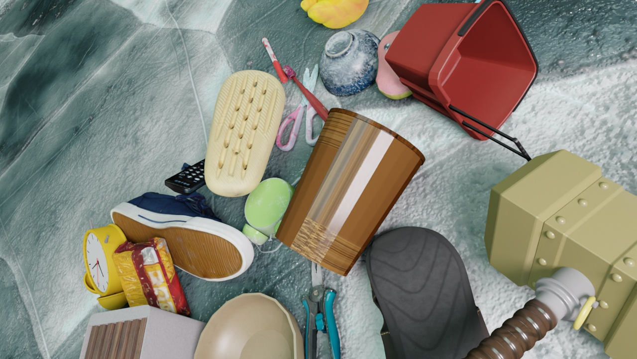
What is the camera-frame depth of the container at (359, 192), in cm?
55.8
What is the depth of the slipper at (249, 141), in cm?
72.7
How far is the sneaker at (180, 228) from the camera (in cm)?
71.1
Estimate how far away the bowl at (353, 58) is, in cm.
71.0
